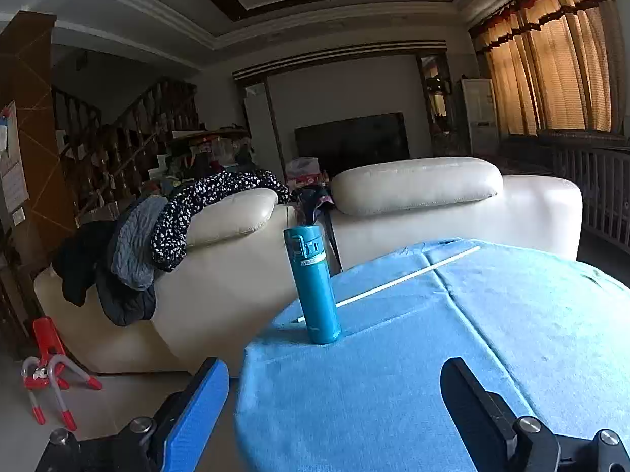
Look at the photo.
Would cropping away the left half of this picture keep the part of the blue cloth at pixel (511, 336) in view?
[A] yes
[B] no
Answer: [A]
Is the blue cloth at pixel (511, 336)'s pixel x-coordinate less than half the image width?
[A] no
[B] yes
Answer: [A]
